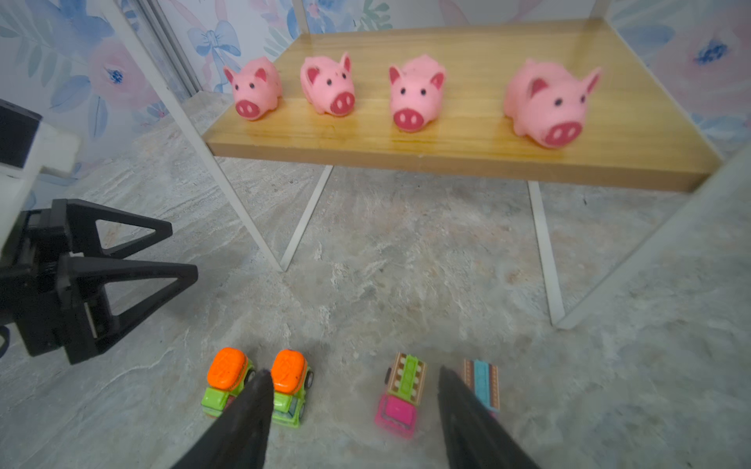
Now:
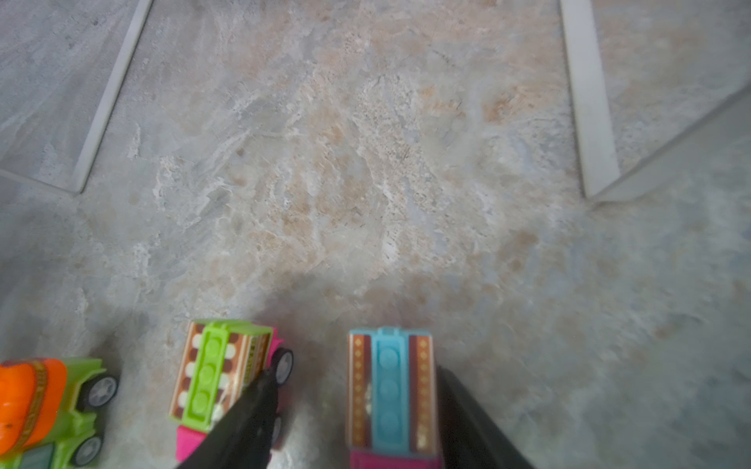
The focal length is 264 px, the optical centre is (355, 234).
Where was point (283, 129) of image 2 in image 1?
[404, 264]
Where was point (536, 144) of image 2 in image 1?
[529, 297]
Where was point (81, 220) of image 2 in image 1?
[285, 286]
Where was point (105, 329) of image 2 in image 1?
[302, 349]
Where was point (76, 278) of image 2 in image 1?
[282, 318]
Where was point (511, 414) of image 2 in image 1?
[524, 418]
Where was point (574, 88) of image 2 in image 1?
[544, 276]
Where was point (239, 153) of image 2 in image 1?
[381, 270]
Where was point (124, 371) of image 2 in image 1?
[316, 372]
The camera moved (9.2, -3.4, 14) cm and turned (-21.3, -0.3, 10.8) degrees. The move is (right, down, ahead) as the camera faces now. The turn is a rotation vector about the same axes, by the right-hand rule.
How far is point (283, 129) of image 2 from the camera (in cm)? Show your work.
In image 1: (404, 264)
Lens distortion: small
Corrected for the turn = (404, 264) rotated by (21.3, 0.3, -10.8) degrees = (403, 154)
Parallax in x = 403 − 283 = 120 px
Pixels from centre = 403 − 355 = 48 px
Depth = (focal length × move right − pixels from centre × move ahead) / parallax = (264 × 9.2 − 48 × 14) / 120 = (2428.8 − 672) / 120 = 1756.8 / 120 = 14.6 cm
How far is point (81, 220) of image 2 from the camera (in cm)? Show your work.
In image 1: (285, 286)
Lens distortion: small
Corrected for the turn = (285, 286) rotated by (21.3, 0.3, -10.8) degrees = (289, 199)
Parallax in x = 289 − 81 = 208 px
Pixels from centre = 289 − 355 = -66 px
Depth = (focal length × move right − pixels from centre × move ahead) / parallax = (264 × 9.2 − (-66) × 14) / 208 = (2428.8 − (-924)) / 208 = 3352.8 / 208 = 16.1 cm
